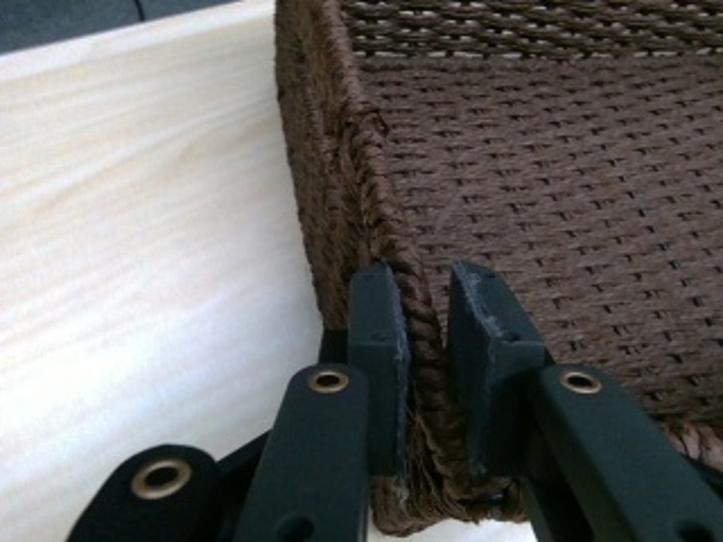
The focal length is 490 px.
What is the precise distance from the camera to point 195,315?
0.222 m

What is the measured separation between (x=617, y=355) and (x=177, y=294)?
19.6 centimetres

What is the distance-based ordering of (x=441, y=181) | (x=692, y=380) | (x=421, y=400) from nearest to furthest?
(x=421, y=400) → (x=692, y=380) → (x=441, y=181)

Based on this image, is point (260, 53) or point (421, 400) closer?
point (421, 400)

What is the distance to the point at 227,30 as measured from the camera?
1.044ft

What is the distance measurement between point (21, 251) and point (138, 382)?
0.290ft

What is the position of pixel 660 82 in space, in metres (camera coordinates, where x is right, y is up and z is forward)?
(0.190, 0.120, 0.302)

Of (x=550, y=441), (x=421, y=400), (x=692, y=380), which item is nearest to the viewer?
(x=550, y=441)

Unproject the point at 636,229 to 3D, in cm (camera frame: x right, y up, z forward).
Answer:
(13.8, 2.1, 24.1)

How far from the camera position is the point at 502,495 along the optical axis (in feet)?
0.285

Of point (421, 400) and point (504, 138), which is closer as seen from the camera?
point (421, 400)

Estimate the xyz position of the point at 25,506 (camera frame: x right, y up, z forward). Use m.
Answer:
(-0.121, -0.085, 0.179)

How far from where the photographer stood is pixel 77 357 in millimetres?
208

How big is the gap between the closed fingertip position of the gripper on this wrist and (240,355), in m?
0.126

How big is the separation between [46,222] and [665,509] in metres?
0.267

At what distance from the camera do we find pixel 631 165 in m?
0.263

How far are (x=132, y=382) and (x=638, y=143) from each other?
0.943 ft

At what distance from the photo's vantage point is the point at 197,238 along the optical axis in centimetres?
24.1

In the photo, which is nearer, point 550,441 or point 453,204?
point 550,441

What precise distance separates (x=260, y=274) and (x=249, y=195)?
0.157ft

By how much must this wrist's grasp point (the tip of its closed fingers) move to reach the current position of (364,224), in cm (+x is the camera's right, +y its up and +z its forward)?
(-1.3, 1.9, 2.1)

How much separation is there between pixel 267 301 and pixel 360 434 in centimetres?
17.3

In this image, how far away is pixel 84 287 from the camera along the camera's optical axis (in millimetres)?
223

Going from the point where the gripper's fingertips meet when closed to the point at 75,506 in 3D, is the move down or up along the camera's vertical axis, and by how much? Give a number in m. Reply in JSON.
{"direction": "down", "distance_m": 0.080}

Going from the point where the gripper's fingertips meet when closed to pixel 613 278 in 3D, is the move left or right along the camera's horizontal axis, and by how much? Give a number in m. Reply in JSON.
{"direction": "right", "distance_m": 0.104}

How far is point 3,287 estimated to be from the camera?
220mm

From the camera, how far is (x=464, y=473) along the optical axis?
8.8cm
